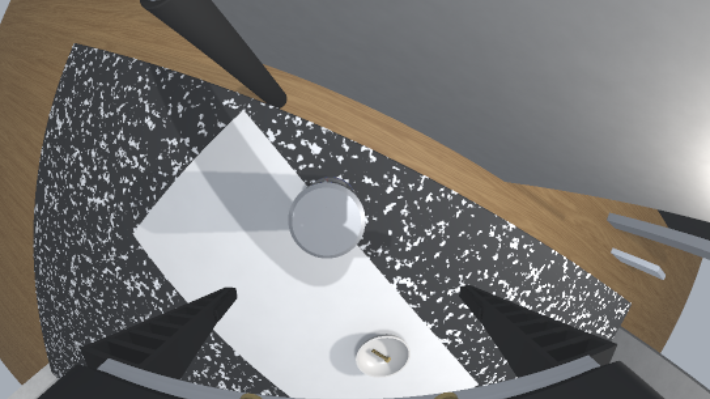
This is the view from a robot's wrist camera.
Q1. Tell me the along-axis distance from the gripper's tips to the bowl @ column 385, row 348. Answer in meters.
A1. 0.25

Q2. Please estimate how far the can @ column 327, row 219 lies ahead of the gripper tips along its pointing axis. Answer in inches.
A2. 5

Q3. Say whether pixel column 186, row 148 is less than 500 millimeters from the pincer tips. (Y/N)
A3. Y

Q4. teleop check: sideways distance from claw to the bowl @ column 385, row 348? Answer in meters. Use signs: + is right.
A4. 0.06

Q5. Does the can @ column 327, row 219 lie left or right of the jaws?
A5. left

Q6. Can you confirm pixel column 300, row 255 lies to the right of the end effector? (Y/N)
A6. N

